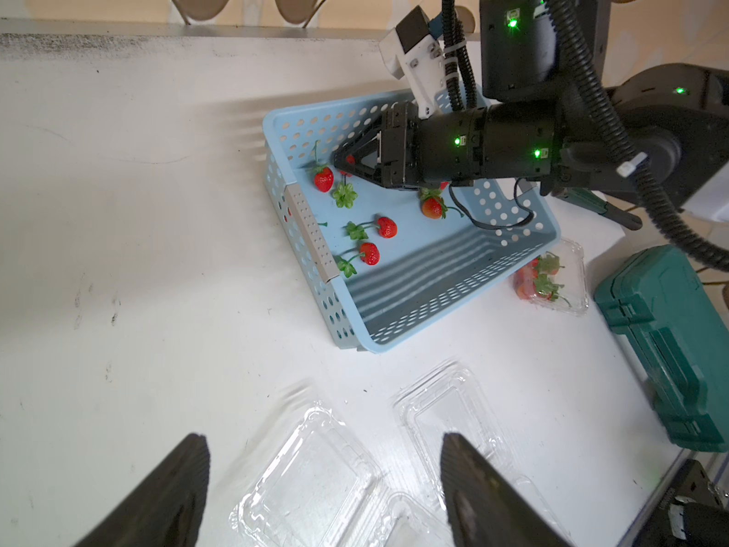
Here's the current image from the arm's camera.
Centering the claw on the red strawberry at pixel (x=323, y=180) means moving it 0.2 cm to the left and 1.9 cm up.
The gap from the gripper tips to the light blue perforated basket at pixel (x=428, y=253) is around 32.4 cm.
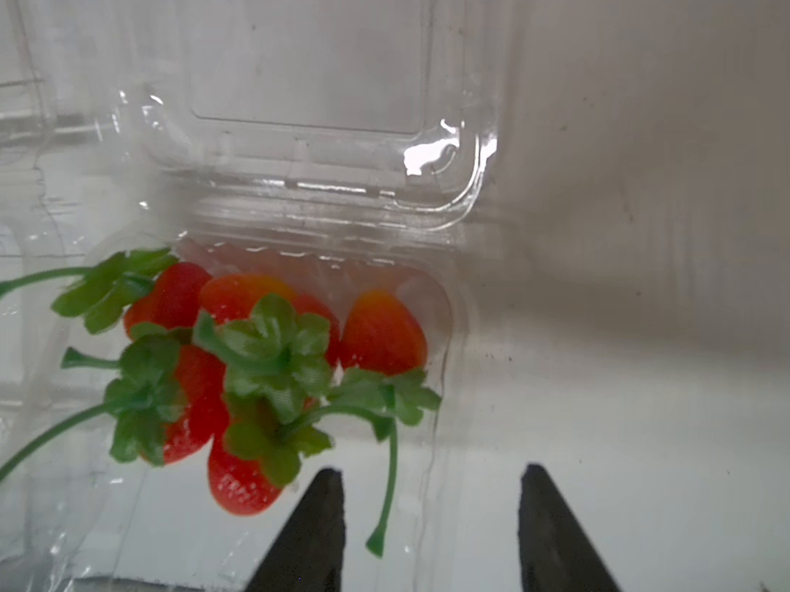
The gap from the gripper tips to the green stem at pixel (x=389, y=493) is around 6.6 cm.
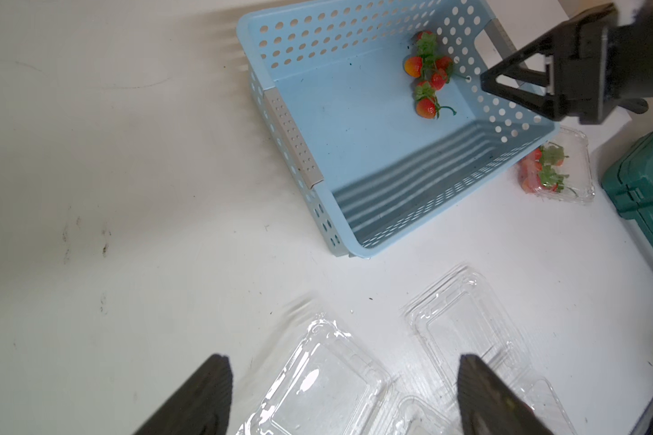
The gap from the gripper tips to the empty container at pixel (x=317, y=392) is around 20.1 cm.
